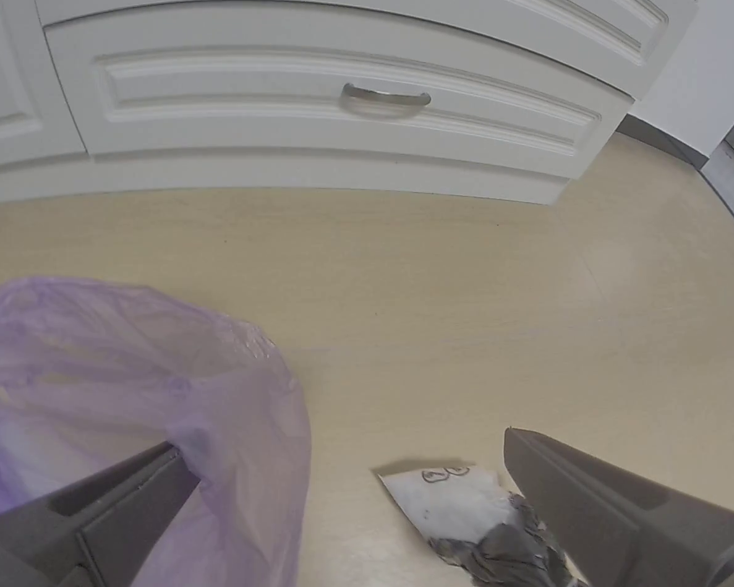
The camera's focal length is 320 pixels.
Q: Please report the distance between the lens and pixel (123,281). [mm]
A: From the viewpoint of this photo, pixel (123,281) is 329 millimetres away.
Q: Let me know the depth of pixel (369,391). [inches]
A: In camera coordinates, pixel (369,391) has a depth of 13.2 inches.
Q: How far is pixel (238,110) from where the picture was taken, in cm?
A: Pixel (238,110) is at a depth of 33.4 centimetres.
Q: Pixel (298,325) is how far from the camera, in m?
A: The camera sees pixel (298,325) at a depth of 0.359 metres.
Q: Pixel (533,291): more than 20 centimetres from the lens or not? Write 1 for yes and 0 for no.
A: 1
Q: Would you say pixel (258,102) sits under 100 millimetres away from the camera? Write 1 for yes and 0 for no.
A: 0
